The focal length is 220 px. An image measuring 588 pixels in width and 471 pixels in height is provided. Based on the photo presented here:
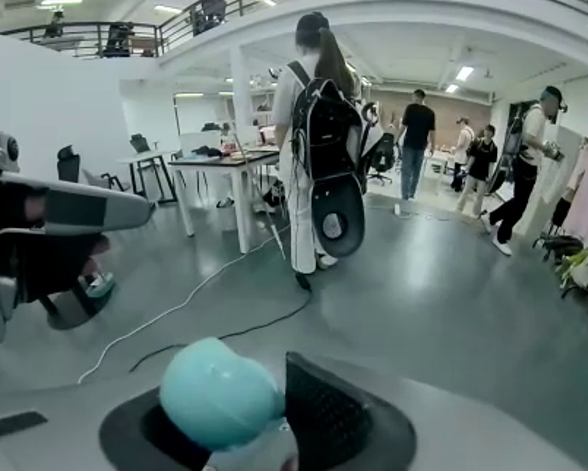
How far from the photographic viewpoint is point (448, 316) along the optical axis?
3.998 ft

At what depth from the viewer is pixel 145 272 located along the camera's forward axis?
153.7 centimetres

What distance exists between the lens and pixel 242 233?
67.02 inches

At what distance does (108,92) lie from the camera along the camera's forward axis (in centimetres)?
260.9

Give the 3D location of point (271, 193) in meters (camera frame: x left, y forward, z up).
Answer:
(0.266, 2.599, 0.499)

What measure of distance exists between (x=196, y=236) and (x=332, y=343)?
165.4 cm

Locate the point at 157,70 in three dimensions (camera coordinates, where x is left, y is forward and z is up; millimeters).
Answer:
(3035, 3843, 3858)

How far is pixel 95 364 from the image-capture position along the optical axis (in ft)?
2.60

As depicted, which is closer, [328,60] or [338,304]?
[328,60]

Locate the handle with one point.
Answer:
[220, 397]

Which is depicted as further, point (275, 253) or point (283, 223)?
point (283, 223)

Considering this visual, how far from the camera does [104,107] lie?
260.0 centimetres

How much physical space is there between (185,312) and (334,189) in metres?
1.14

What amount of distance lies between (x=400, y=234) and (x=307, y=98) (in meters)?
1.69

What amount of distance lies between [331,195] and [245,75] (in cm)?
340.1

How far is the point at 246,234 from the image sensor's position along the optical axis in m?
1.72

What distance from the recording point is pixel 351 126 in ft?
3.53
